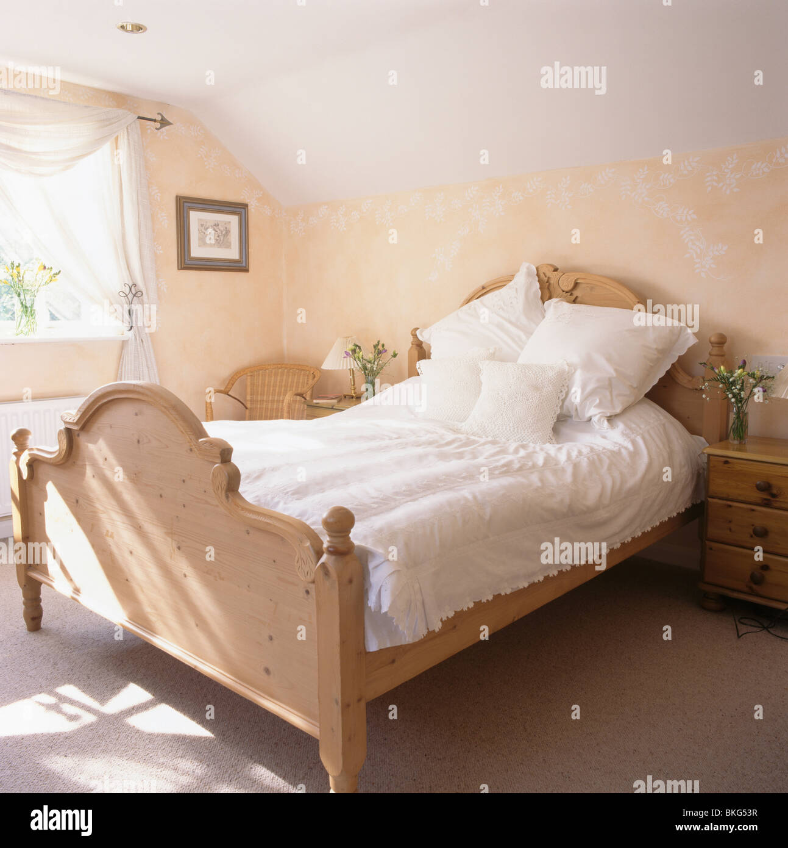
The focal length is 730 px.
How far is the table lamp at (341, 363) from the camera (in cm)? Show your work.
Edge pixels: (342, 337), (344, 396)
True span ≈ 37.2 cm
Span in the image = √((344 − 342)² + (396 − 337)²) = 59 px
Distance from the camera = focal length × true span / span in the image = 730 × 37.2 / 59 = 460.3 cm
